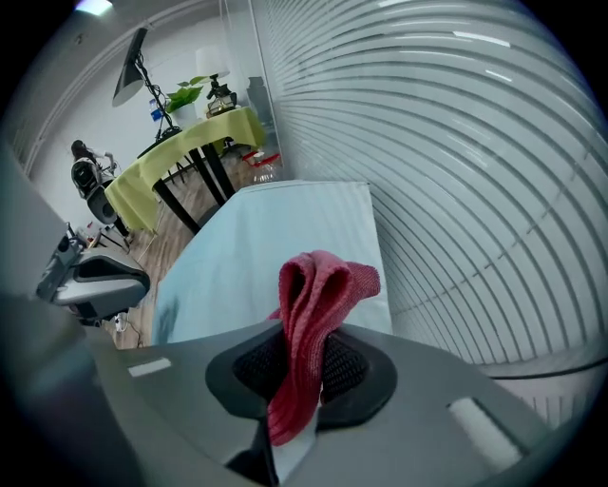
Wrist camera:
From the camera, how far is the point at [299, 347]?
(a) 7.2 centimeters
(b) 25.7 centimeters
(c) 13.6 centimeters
(a)
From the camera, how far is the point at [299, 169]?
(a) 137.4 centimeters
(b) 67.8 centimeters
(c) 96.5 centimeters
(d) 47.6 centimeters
(b)
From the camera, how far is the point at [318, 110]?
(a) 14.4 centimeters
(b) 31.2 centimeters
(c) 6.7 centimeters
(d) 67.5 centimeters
(b)
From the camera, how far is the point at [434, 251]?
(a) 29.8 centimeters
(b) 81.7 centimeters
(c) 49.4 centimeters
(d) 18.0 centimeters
(d)
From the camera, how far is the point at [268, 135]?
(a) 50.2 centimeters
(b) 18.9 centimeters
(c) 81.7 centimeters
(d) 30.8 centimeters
(c)
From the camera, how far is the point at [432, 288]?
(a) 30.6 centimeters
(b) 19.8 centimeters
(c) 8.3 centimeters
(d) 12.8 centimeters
(b)
